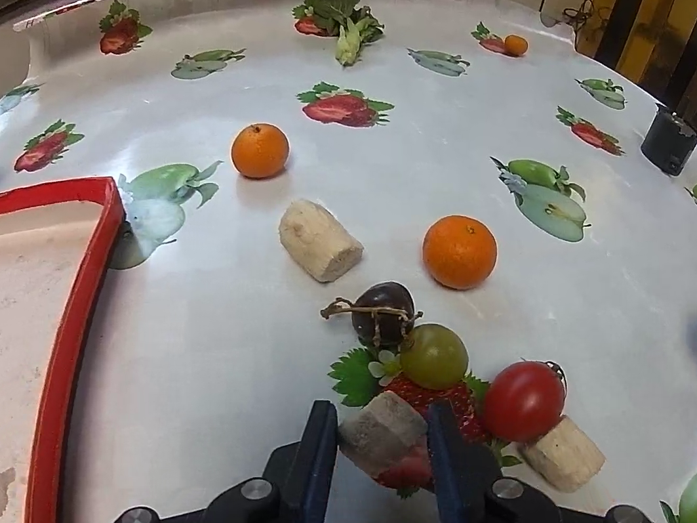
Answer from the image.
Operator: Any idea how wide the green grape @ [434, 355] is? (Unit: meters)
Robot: Around 0.028 m across.
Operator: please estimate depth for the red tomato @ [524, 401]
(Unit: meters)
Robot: About 0.140 m from the camera.
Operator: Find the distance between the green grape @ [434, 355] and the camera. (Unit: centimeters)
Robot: Close to 15.3 cm.
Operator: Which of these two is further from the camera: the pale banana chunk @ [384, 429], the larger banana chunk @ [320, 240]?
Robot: Probably the larger banana chunk.
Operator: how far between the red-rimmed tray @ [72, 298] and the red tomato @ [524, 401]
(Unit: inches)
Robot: Best guess: 7.3 in.
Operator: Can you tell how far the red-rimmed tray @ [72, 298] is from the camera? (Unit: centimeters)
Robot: 13.3 cm, roughly.
